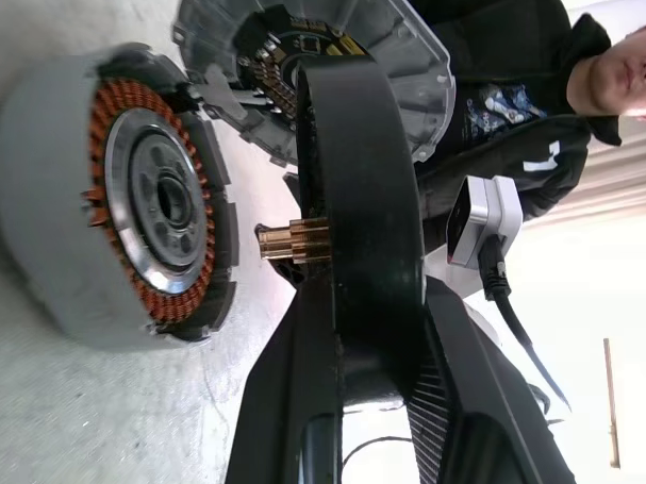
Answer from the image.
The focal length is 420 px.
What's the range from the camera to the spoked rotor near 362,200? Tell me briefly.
6.8cm or so.
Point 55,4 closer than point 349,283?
no
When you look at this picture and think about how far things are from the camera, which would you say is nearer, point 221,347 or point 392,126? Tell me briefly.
Looks like point 392,126.
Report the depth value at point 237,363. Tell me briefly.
Roughly 28.6cm from the viewpoint.
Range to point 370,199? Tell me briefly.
Roughly 6.9cm from the viewpoint.
